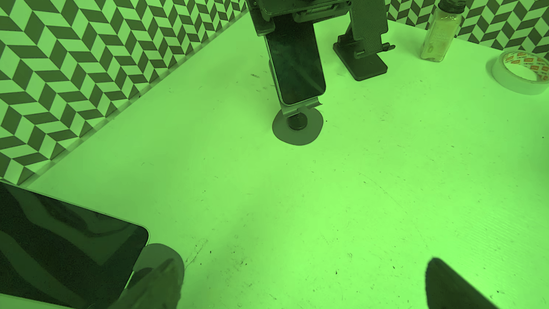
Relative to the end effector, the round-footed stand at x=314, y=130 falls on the right.
